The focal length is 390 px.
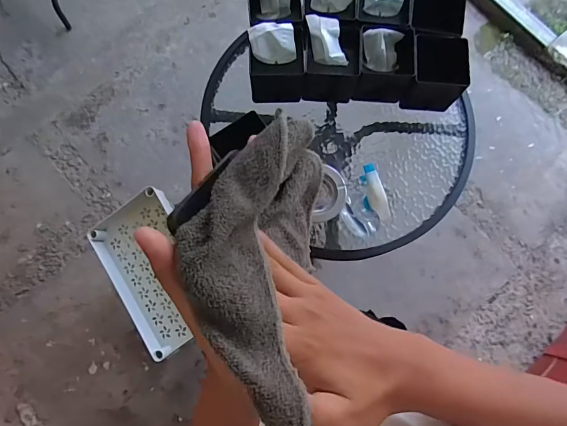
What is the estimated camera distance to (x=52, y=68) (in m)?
1.71

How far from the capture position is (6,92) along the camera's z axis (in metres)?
1.69

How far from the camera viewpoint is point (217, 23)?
1.78 m

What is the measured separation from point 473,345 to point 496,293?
22.3 centimetres

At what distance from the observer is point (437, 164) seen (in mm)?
873

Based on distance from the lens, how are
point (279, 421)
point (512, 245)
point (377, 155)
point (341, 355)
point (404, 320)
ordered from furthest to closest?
1. point (512, 245)
2. point (404, 320)
3. point (377, 155)
4. point (341, 355)
5. point (279, 421)

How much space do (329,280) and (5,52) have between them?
1.71m

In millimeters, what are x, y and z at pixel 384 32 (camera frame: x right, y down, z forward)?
(210, -375, 817)

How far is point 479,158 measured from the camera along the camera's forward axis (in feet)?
5.39

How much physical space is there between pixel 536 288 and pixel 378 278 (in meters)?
0.68

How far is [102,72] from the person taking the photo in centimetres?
169.9

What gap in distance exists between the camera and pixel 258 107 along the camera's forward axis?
0.92m

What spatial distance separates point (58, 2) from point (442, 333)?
6.994 ft

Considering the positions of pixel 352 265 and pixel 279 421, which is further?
pixel 352 265

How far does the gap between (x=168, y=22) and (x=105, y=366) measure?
1469 mm

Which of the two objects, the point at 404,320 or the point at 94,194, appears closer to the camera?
the point at 404,320

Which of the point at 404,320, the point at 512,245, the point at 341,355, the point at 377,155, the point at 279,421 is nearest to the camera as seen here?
the point at 279,421

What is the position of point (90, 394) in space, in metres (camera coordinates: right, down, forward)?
(-0.704, 0.662, 1.434)

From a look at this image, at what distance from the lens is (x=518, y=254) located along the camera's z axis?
1581 millimetres

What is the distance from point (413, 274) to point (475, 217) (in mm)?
369

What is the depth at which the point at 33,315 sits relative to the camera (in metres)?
1.49

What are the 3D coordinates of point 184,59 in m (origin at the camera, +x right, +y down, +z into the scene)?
(-0.436, -0.676, 1.730)

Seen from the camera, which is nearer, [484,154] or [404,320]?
[404,320]
